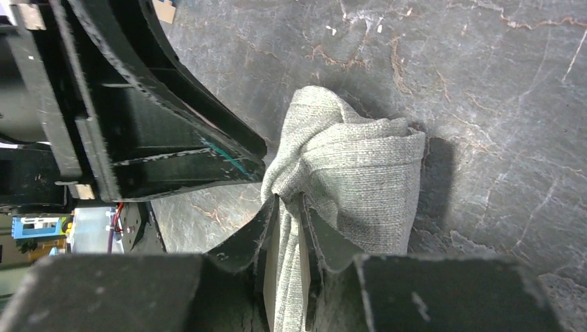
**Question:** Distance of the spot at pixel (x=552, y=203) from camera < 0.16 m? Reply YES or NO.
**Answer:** YES.

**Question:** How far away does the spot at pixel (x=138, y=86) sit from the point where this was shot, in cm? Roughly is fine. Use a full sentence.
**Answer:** The spot at pixel (x=138, y=86) has a depth from the camera of 13 cm.

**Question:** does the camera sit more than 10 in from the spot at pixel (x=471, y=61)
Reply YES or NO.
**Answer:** NO.

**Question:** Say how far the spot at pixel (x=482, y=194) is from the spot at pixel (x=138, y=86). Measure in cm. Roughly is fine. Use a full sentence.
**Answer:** From the spot at pixel (x=482, y=194) to the spot at pixel (x=138, y=86) it is 15 cm.

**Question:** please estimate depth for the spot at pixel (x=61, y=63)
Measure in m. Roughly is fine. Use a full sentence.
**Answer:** The spot at pixel (x=61, y=63) appears at a camera distance of 0.13 m.

